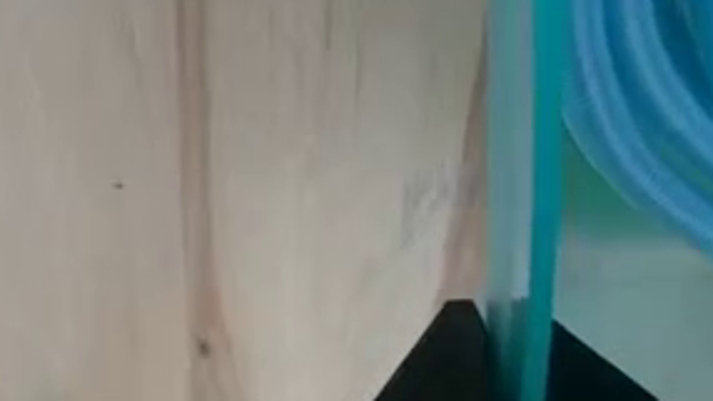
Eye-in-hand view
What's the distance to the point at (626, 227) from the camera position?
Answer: It's roughly 13.1 cm from the lens.
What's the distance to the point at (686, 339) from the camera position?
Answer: It's roughly 14.2 cm from the lens.
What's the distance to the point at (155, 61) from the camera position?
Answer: It's roughly 13.3 cm from the lens.
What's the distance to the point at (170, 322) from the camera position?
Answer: It's roughly 17.0 cm from the lens.
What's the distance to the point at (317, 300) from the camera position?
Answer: It's roughly 16.1 cm from the lens.
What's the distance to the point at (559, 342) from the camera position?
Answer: It's roughly 9.0 cm from the lens.
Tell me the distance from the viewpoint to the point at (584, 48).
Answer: About 10.4 cm.
